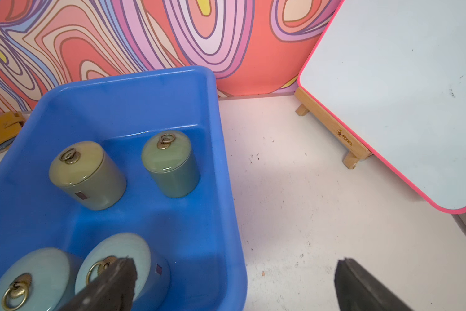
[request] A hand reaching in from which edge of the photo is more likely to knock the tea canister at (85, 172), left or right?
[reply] Left.
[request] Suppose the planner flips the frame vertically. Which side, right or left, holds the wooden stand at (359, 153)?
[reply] Right.
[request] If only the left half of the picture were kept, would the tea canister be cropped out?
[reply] No.
